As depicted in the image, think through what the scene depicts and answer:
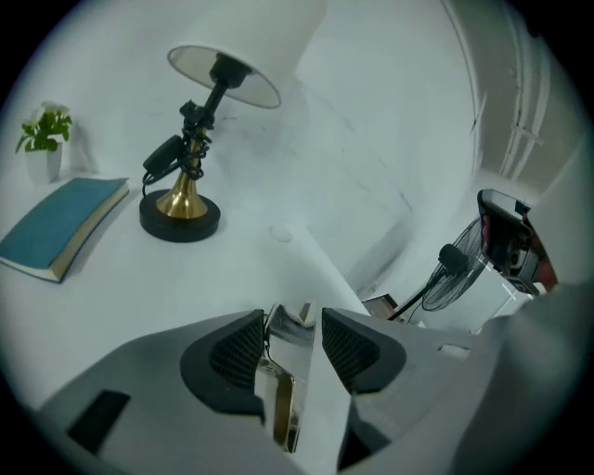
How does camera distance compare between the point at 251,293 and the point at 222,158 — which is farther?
the point at 222,158

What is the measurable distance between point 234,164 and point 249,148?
4.6 cm

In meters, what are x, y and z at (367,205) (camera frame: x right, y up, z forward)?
(0.265, 0.123, 0.498)

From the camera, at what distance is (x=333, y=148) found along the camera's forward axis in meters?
0.324

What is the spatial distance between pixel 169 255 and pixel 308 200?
13.46 inches

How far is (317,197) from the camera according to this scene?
0.396m

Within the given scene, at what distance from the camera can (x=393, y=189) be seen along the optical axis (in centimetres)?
50.5

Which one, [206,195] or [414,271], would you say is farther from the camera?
[414,271]

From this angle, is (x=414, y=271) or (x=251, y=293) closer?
(x=251, y=293)

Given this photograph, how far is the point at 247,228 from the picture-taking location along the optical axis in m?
0.285

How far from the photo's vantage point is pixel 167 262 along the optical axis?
148mm

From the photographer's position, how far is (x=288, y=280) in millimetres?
238

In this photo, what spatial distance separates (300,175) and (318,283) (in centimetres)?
26.0

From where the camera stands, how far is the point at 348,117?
0.922 feet

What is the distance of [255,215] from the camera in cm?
33.6

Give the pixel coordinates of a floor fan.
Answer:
(455,269)

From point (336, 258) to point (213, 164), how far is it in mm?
575

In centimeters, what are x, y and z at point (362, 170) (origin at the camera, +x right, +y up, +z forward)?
(20.4, 21.3, 39.5)
